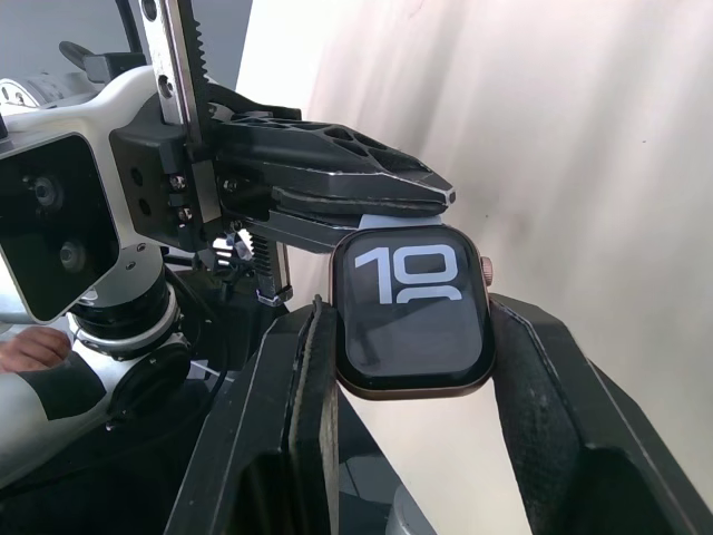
<question>how far away is the spot at pixel x=374, y=192 from the camera in this shot
Answer in mm. Format: JSON</question>
<answer>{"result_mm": 109}</answer>
<question>What's the z-distance of the spot at pixel x=159, y=369 from the camera (mm)? Format: JSON</question>
<answer>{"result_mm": 305}</answer>
<question>Is the spot at pixel x=612, y=60 out past 200 millimetres from the camera? Format: JSON</question>
<answer>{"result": false}</answer>
<question>What's the z-distance of the spot at pixel x=362, y=101 from the camera (mm)? Format: JSON</question>
<answer>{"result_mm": 307}</answer>
<question>Find the distance between the spot at pixel x=612, y=60 and the spot at pixel x=270, y=367. Answer in mm. Format: JSON</question>
<answer>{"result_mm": 148}</answer>
